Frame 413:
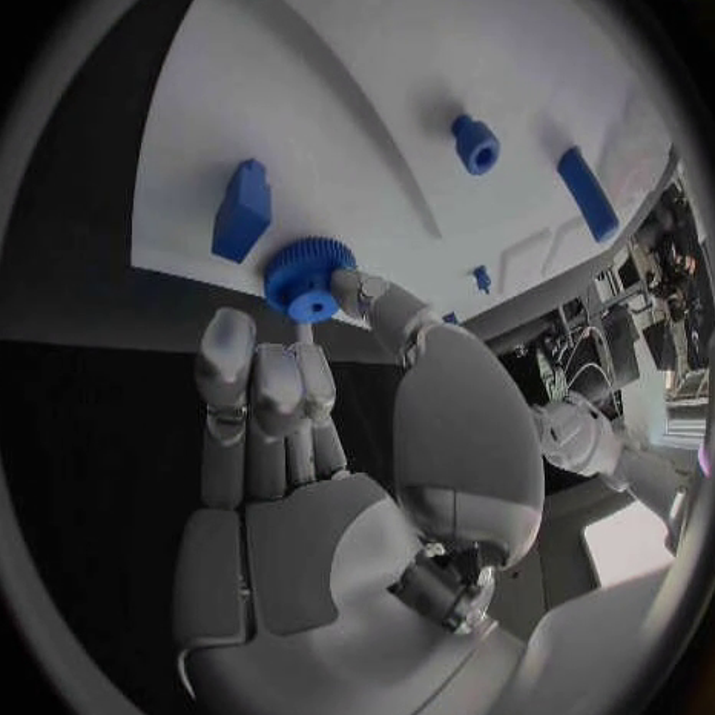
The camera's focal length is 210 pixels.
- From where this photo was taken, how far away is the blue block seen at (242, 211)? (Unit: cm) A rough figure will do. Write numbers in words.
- Five centimetres
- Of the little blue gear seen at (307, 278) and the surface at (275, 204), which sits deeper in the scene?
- The little blue gear seen at (307, 278)
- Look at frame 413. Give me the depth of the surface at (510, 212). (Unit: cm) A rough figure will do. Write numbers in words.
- Ten centimetres
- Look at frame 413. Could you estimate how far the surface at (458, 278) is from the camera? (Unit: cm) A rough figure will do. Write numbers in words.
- Eighteen centimetres
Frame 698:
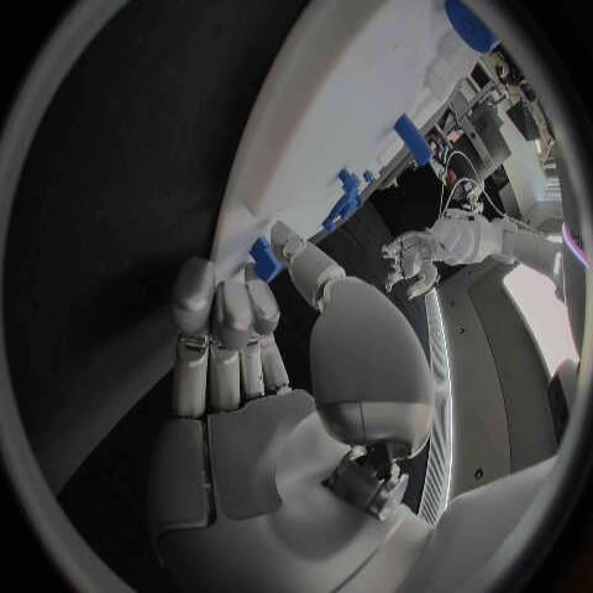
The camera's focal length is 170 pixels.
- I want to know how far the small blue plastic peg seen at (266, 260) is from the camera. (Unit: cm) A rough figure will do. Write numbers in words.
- Twelve centimetres
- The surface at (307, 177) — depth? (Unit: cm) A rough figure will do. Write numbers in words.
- Seven centimetres
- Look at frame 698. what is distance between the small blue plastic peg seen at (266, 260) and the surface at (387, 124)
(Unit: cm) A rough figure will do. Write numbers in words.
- Twelve centimetres
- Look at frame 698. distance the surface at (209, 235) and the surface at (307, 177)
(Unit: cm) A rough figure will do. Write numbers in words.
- Six centimetres
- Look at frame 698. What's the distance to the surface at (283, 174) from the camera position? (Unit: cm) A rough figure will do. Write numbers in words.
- Six centimetres
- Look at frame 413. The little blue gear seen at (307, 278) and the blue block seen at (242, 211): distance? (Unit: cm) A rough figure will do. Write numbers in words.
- Six centimetres
